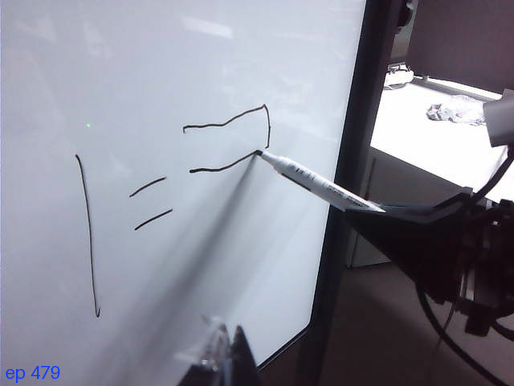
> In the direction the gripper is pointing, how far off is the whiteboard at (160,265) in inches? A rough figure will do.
6 inches
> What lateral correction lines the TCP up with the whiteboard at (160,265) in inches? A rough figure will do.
3 inches to the left
